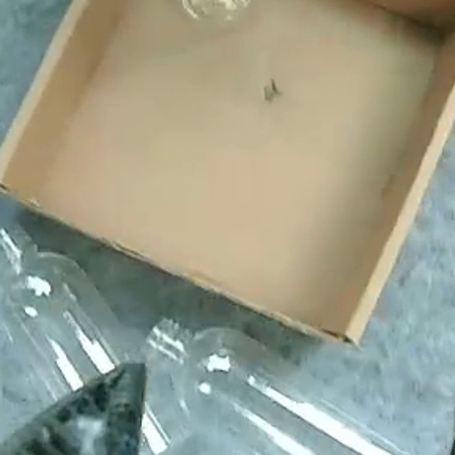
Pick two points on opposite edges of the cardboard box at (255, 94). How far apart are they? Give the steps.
True size ≈ 15.2 cm
Edges: (68, 12), (431, 172)
Size in the image = √((431 - 68)² + (172 - 12)²) = 397 px
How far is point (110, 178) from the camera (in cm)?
30.8
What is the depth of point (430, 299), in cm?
30.1
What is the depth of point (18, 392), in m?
0.297
